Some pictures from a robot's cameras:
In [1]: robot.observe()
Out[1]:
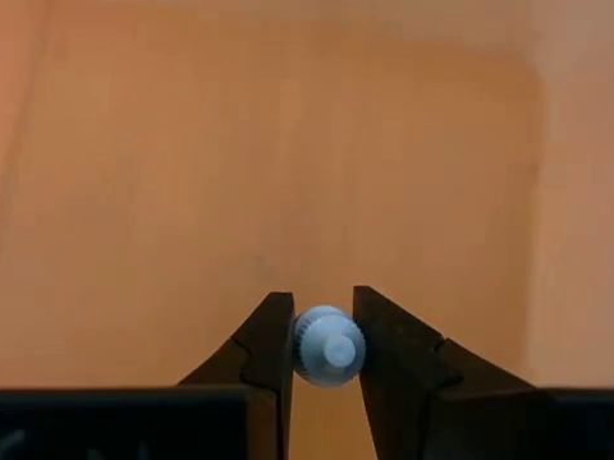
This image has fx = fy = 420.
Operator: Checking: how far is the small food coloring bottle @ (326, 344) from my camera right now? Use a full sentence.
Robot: The z-distance from the camera to the small food coloring bottle @ (326, 344) is 3.2 in.
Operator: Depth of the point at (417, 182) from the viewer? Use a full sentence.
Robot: The range from the camera to the point at (417, 182) is 5.6 in.
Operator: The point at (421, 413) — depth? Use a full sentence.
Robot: The distance from the camera to the point at (421, 413) comes out to 2.5 in.
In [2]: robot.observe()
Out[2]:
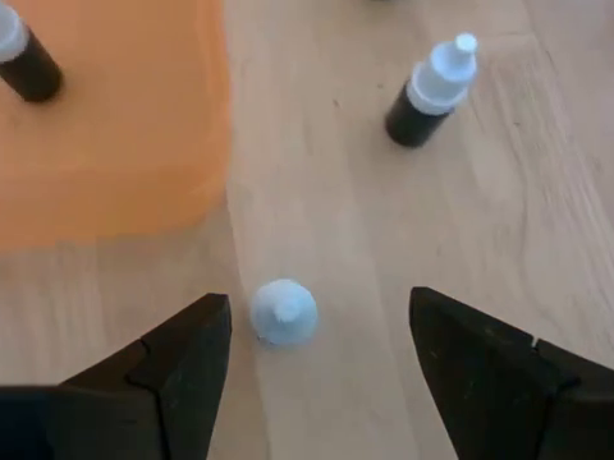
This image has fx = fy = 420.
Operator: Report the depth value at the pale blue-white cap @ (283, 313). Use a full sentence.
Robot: The z-distance from the camera to the pale blue-white cap @ (283, 313) is 5.0 in.
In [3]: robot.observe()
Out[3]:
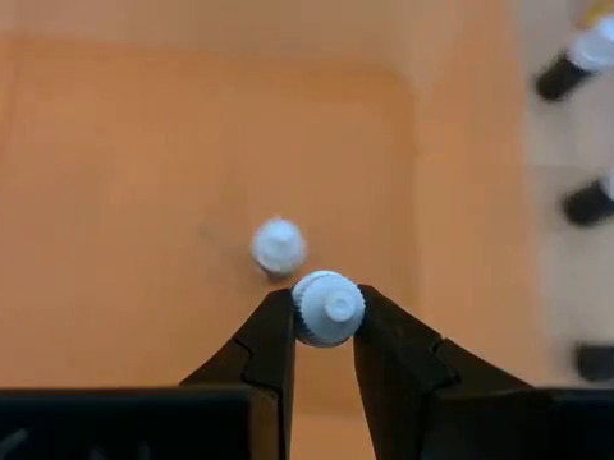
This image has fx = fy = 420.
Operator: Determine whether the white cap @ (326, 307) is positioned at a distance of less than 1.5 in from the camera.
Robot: No.
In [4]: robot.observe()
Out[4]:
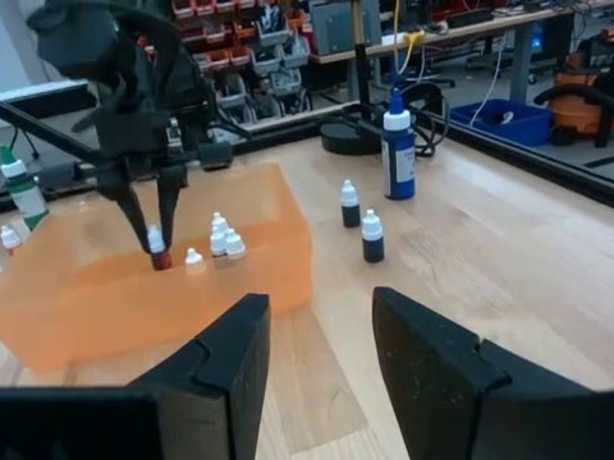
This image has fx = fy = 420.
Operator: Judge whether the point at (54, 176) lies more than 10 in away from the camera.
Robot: Yes.
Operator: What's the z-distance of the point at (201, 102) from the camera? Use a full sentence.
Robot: The z-distance from the camera to the point at (201, 102) is 26.2 in.
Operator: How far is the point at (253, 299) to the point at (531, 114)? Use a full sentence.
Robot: From the point at (253, 299) to the point at (531, 114) it is 114.3 in.
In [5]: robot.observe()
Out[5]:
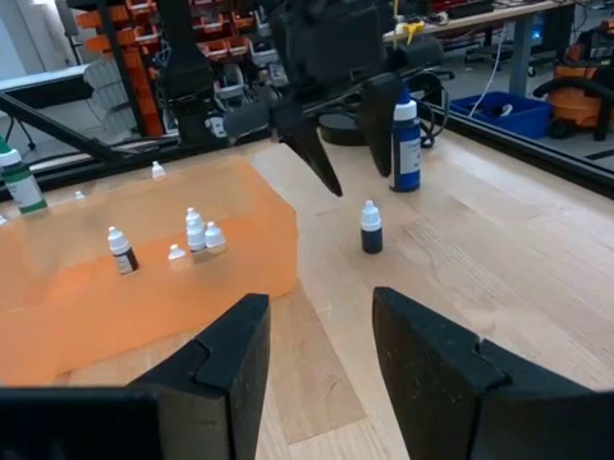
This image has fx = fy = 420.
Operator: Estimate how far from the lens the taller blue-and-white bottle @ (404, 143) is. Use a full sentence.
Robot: Along the camera's viewing axis, the taller blue-and-white bottle @ (404, 143) is 17.3 in out.
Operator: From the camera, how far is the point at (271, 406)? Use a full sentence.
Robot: The point at (271, 406) is at a depth of 9.7 in.
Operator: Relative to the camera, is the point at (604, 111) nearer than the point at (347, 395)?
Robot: No.
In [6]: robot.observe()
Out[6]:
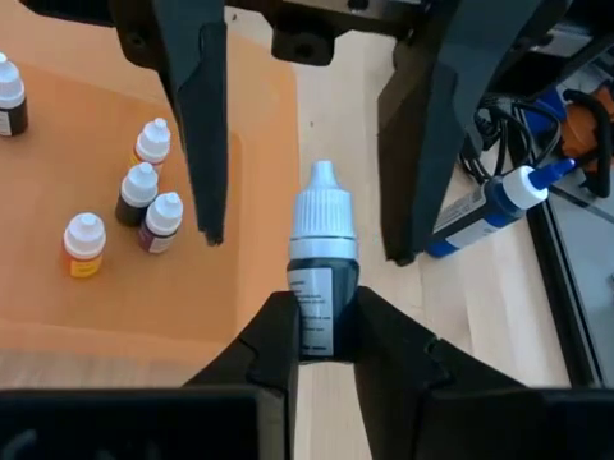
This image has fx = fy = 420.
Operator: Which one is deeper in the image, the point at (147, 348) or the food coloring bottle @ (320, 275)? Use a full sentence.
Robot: Of the food coloring bottle @ (320, 275) and the point at (147, 348), the one farther from the camera is the point at (147, 348).
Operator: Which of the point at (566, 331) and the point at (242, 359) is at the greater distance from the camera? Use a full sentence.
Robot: Between the point at (242, 359) and the point at (566, 331), the one that lies farther from the camera is the point at (566, 331).
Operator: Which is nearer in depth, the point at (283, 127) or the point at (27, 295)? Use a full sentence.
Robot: For the point at (283, 127) versus the point at (27, 295), closer to the camera is the point at (27, 295).
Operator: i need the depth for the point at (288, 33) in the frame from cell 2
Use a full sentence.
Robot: The range from the camera to the point at (288, 33) in the frame from cell 2 is 6.7 in.
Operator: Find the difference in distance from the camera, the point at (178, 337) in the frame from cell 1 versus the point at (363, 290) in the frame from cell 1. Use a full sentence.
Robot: The additional distance from the camera to the point at (178, 337) in the frame from cell 1, beyond the point at (363, 290) in the frame from cell 1, is 1.0 in.
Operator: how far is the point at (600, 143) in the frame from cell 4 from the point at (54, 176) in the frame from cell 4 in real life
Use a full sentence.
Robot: The distance from the point at (54, 176) in the frame from cell 4 to the point at (600, 143) in the frame from cell 4 is 113.7 in.
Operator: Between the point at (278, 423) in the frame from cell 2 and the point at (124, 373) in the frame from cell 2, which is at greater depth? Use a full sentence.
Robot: Looking at the point at (278, 423) in the frame from cell 2 and the point at (124, 373) in the frame from cell 2, the one further back is the point at (278, 423) in the frame from cell 2.
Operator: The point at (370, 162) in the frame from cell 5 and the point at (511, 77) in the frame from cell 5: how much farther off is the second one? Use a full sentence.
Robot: Along the optical axis, the point at (511, 77) in the frame from cell 5 lies beyond the point at (370, 162) in the frame from cell 5 by 90.6 in.
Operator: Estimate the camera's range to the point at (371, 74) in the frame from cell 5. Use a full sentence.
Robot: In camera coordinates, the point at (371, 74) in the frame from cell 5 has a depth of 13.1 in.
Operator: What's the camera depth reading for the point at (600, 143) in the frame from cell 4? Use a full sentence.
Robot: Judging by eye, the point at (600, 143) in the frame from cell 4 is 97.5 in from the camera.
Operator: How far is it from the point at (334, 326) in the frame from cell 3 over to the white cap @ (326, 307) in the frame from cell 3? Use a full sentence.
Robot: The 3D distance between the point at (334, 326) in the frame from cell 3 and the white cap @ (326, 307) in the frame from cell 3 comes to 0.2 in.
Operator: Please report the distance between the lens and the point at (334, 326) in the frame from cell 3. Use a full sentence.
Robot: Looking through the camera, the point at (334, 326) in the frame from cell 3 is about 3.6 in away.
